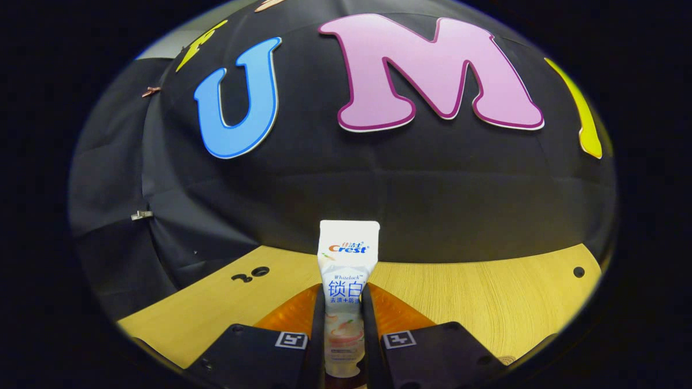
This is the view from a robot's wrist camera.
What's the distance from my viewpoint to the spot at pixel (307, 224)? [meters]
0.430 m
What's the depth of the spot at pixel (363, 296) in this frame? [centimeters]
10.8 cm
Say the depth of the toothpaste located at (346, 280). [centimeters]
11.5 cm
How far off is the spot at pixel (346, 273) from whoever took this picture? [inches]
4.6 in
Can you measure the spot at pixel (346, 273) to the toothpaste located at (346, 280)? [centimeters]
0.5 cm
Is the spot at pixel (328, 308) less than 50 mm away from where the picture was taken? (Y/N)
N
